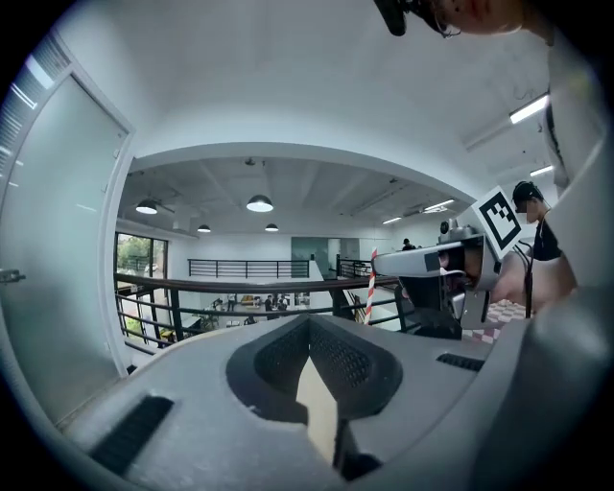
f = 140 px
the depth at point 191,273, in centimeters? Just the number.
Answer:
618.3
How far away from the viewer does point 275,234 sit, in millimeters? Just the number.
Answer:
6974
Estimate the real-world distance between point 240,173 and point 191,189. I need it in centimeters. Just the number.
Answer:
214.0
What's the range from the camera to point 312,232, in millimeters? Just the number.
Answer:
7148
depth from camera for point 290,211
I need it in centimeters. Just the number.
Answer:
692.8
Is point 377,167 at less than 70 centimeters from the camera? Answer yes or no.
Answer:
no
